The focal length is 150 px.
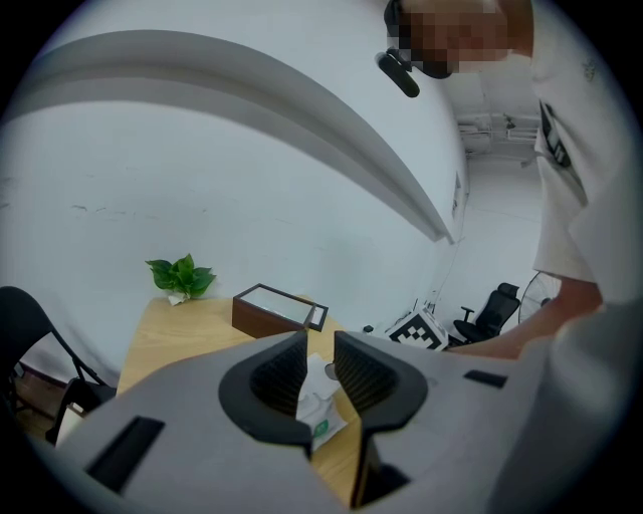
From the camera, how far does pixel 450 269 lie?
198.4cm

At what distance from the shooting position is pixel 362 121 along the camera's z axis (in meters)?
0.451

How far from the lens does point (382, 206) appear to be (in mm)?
879

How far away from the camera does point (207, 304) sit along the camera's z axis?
42.9 centimetres

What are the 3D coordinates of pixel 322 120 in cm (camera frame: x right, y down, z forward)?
(0.2, -55.8, 50.2)

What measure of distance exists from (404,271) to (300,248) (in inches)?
44.22

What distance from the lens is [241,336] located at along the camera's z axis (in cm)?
35.6

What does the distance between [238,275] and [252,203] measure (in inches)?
10.44

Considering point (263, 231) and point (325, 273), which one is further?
point (325, 273)

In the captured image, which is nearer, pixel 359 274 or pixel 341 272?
pixel 341 272

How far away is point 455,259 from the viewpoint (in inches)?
76.72

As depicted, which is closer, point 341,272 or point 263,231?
point 263,231

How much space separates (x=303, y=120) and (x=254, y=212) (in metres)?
0.415

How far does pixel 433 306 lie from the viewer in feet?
6.751

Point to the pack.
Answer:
(319, 399)

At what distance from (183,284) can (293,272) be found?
1.353 feet

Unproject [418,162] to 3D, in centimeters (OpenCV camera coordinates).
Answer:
(57.2, -55.8, 72.3)

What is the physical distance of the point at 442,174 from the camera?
1030 millimetres
